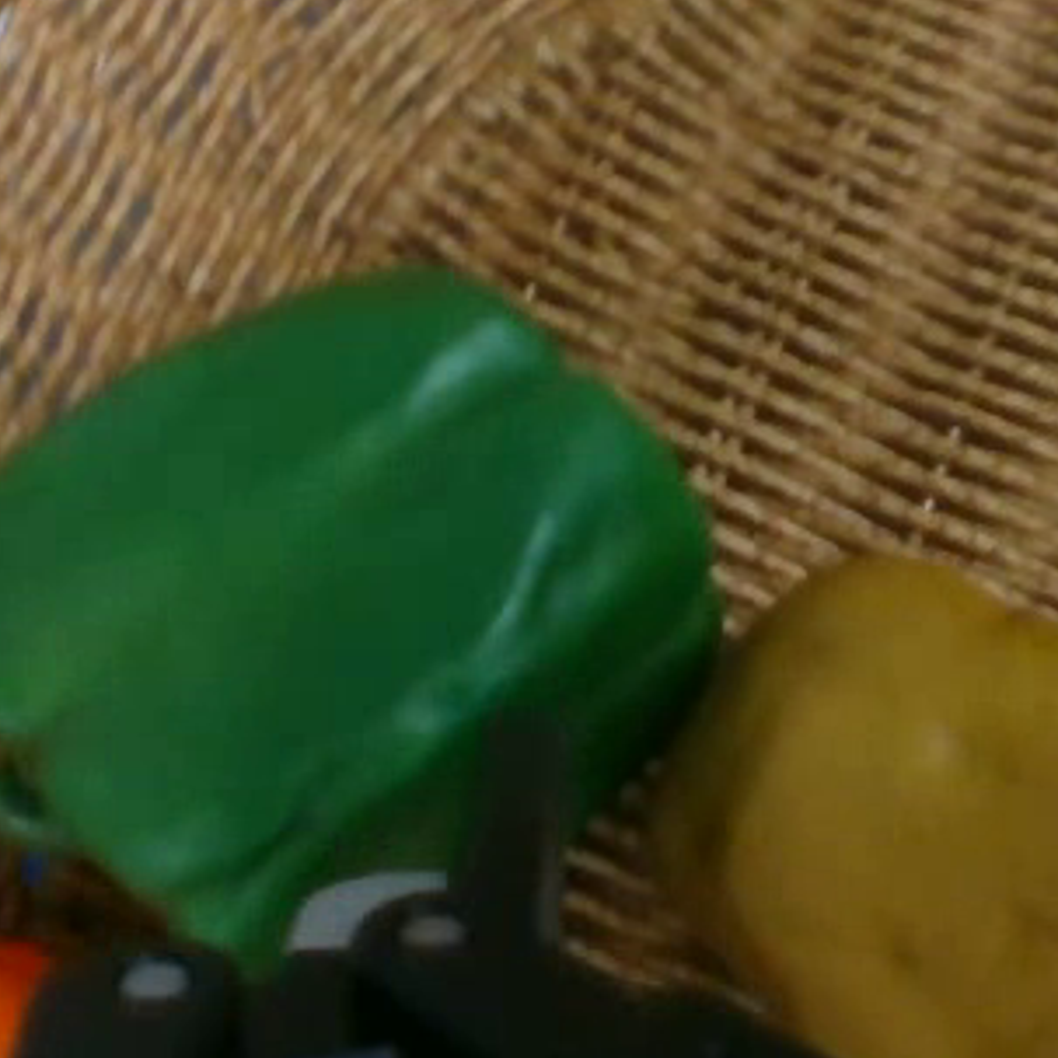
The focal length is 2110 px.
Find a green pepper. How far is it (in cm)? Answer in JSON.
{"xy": [239, 609], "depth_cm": 22.1}
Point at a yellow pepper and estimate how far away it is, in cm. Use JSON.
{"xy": [937, 832], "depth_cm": 22.0}
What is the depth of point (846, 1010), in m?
0.219
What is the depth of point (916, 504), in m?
0.281
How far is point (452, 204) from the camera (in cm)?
30.4
